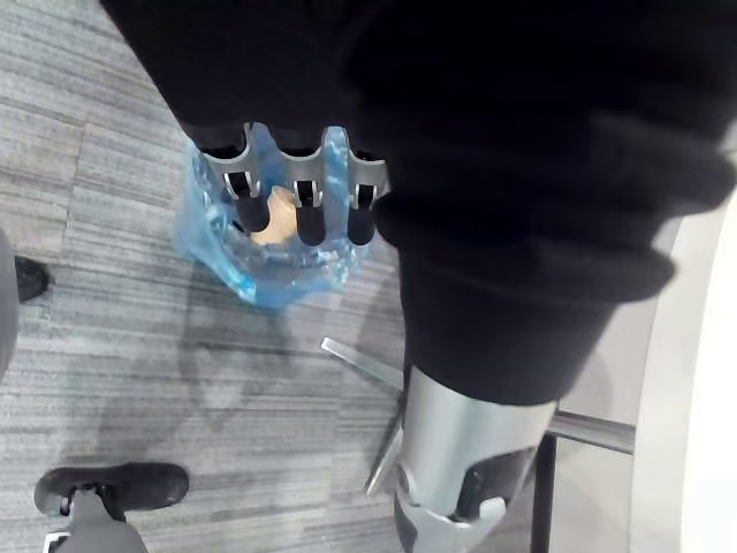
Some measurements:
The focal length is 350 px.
How far off is the spot at (374, 167) from whoever took this picture? (in centimetres) Tell me briefly. The spot at (374, 167) sits 12.1 centimetres from the camera.
I want to know how far the spot at (43, 175) is from the camera. (in centimetres) Answer in a sentence. Looking through the camera, the spot at (43, 175) is about 46.8 centimetres away.
What's the camera depth reading for the spot at (289, 354)? (in centimetres) Tell me briefly. The spot at (289, 354) is at a depth of 63.1 centimetres.
Estimate the distance that separates the spot at (43, 175) and the spot at (434, 380). (in centimetres) Answer in a sentence. The segment joining the spot at (43, 175) and the spot at (434, 380) has a length of 63.0 centimetres.
Relative to the camera, is the spot at (95, 230) farther off than the spot at (384, 328)? nope
